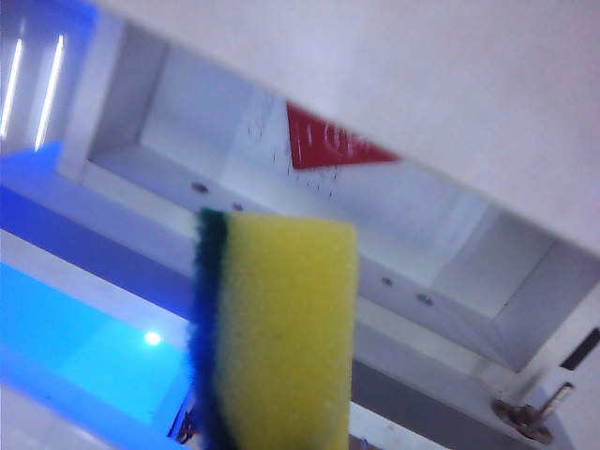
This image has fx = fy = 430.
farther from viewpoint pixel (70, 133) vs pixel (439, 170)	pixel (70, 133)
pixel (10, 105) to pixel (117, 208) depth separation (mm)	106
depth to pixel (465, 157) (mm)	151
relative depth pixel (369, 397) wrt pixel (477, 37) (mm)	89
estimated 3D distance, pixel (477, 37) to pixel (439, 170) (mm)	45
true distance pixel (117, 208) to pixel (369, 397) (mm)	197
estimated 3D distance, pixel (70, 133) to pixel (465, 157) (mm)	249
